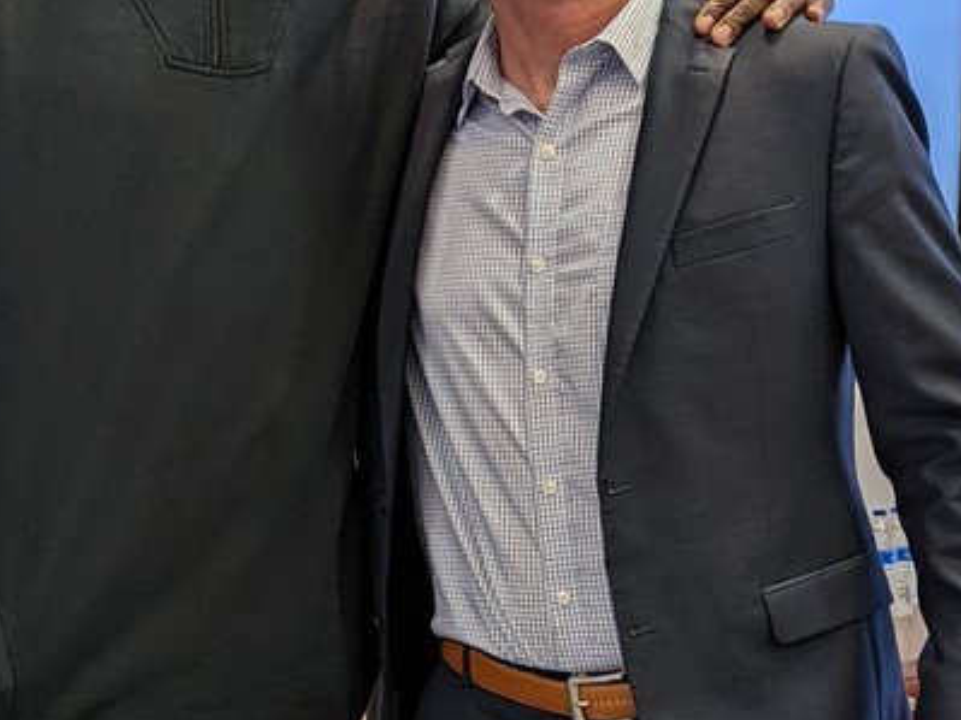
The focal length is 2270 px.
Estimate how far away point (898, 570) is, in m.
4.10
